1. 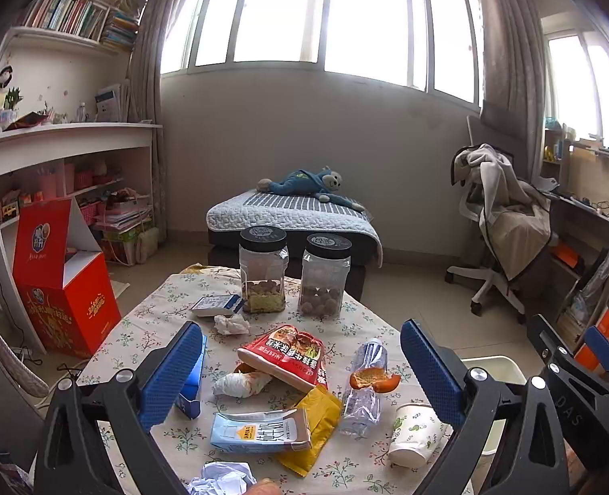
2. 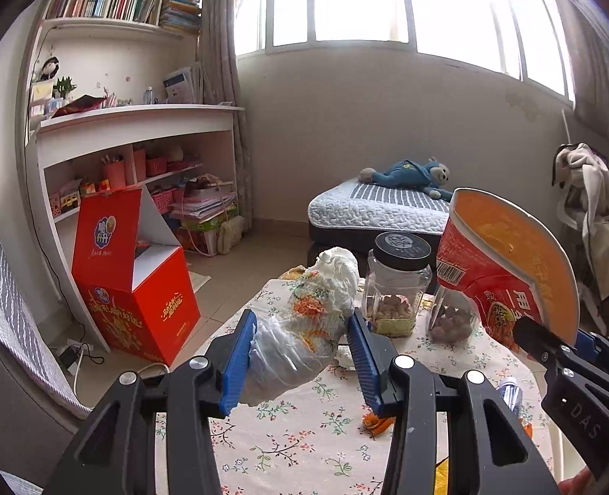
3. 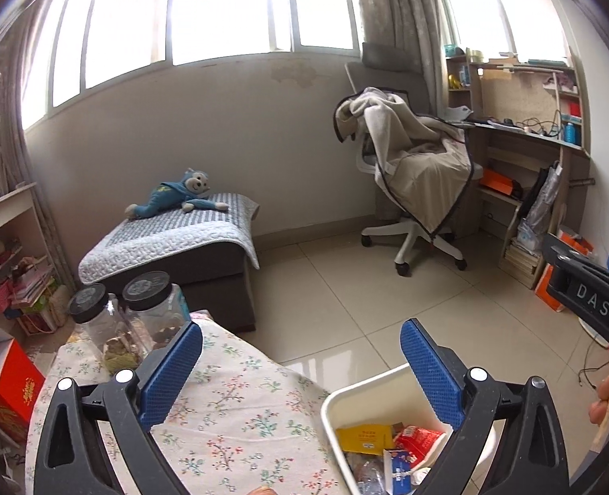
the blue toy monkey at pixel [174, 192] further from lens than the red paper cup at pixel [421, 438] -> Yes
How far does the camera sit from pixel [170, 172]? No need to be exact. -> 103 centimetres
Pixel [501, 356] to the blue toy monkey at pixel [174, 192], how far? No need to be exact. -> 130 centimetres
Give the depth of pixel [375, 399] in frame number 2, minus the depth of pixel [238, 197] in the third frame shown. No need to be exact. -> -94 centimetres
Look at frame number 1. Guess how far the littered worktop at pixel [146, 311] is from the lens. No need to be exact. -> 45 centimetres
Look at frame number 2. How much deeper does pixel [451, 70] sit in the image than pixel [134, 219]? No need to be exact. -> 31 centimetres
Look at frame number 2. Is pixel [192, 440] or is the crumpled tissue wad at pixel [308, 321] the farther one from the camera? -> The crumpled tissue wad at pixel [308, 321]
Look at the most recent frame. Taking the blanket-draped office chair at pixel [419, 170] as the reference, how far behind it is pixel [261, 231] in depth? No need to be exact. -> 53 centimetres
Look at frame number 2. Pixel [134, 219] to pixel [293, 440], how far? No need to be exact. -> 55 centimetres
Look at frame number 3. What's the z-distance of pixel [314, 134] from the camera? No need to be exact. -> 119 centimetres
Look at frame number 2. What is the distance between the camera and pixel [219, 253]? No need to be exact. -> 123 centimetres
